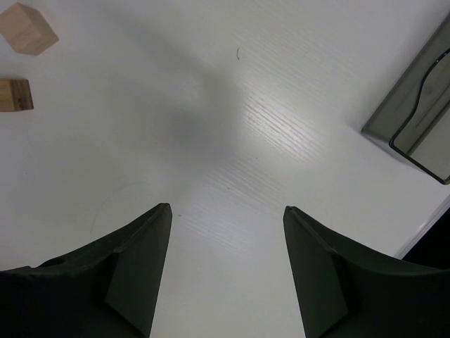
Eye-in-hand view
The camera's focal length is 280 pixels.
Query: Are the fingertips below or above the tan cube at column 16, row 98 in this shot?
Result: below
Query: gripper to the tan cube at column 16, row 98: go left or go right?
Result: left
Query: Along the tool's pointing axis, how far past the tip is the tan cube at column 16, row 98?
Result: 14.6 centimetres
